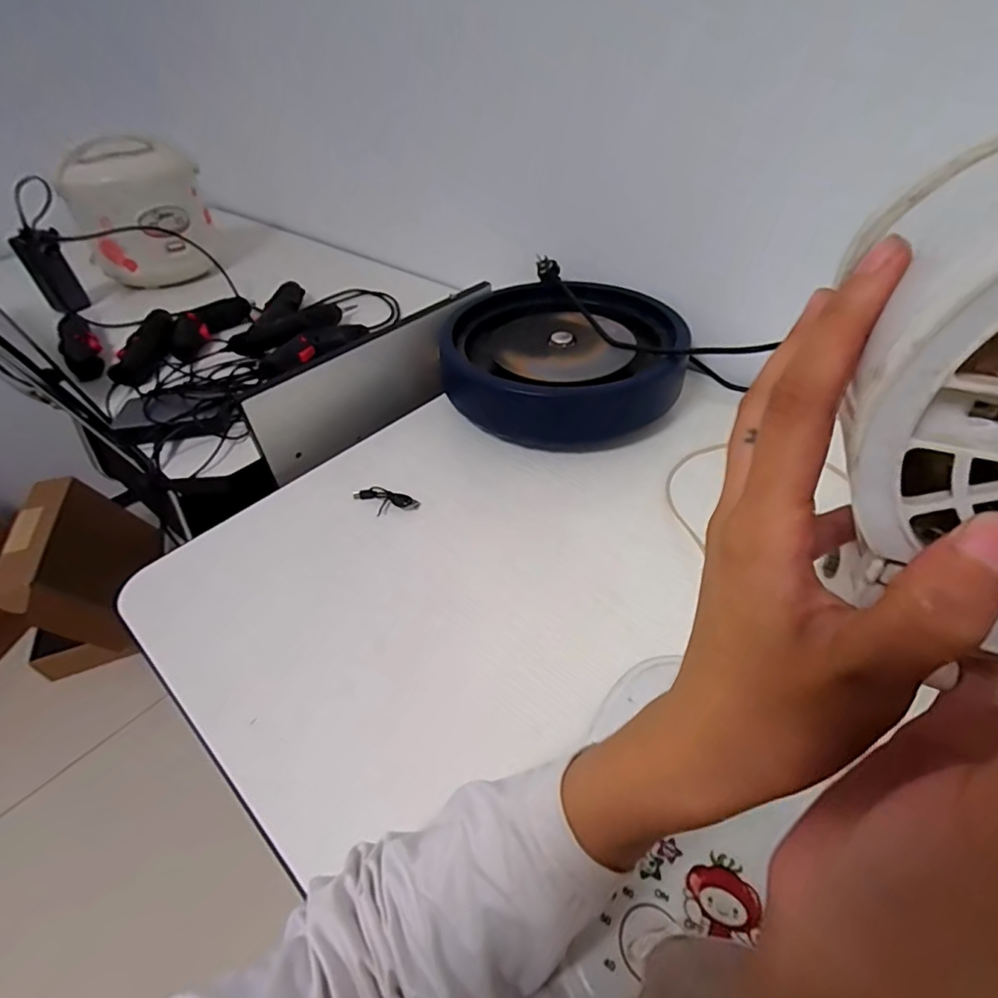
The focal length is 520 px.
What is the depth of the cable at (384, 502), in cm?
55.4
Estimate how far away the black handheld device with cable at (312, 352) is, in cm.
77.5
